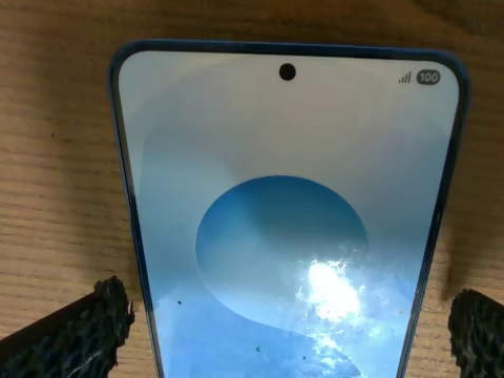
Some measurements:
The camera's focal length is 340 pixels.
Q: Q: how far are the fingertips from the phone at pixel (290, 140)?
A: 4.9 cm
